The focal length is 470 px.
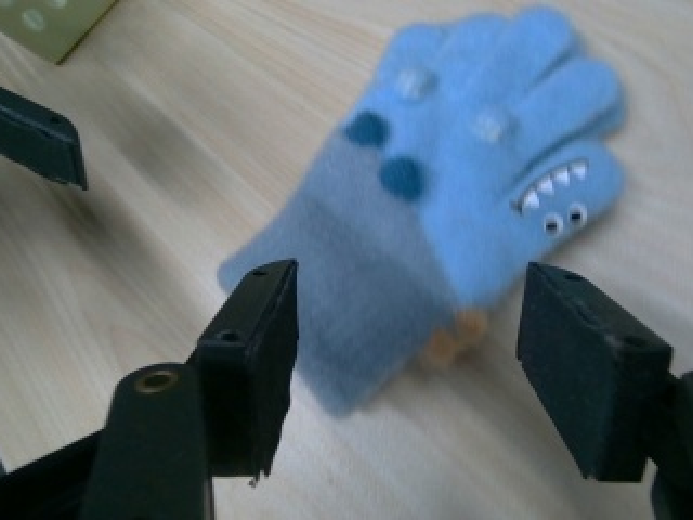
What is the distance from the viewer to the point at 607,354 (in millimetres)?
68

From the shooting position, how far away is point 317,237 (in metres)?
0.14

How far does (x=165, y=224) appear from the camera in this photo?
0.19 metres

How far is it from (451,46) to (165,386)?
0.470ft

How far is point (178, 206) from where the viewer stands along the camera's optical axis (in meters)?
0.19

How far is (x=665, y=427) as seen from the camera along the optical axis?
0.07 meters

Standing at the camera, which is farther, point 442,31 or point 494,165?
point 442,31

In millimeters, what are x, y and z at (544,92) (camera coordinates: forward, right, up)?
(141, 60, 51)

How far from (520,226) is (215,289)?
0.11m

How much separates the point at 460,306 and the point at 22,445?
17.9cm

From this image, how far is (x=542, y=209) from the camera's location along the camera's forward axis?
13.2 cm

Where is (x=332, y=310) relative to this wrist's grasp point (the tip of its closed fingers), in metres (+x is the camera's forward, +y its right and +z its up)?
(0.026, -0.017, -0.006)

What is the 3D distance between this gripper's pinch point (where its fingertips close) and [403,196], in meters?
0.04

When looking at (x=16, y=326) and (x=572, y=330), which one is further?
(x=16, y=326)

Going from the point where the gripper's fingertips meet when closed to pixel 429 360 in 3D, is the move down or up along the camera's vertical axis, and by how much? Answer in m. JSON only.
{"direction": "down", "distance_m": 0.022}

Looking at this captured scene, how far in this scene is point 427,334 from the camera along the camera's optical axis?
13.0 centimetres

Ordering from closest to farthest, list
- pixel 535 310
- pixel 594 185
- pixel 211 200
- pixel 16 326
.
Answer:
pixel 535 310
pixel 594 185
pixel 211 200
pixel 16 326

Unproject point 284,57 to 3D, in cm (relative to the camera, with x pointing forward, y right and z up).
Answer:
(19.4, -2.5, 8.3)

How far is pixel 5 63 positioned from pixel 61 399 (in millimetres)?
201

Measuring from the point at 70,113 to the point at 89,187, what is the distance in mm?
49

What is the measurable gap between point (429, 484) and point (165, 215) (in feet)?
0.47

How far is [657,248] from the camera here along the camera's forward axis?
0.414ft

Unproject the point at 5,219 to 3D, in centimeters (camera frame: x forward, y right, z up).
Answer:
(23.1, -16.5, 1.9)

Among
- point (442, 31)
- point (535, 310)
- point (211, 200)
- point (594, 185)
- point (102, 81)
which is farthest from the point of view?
point (102, 81)

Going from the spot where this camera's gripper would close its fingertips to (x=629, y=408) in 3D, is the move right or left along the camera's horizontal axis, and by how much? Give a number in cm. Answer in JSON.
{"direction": "right", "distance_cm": 2.9}

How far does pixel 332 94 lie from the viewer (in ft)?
0.59

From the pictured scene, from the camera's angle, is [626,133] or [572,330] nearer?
[572,330]
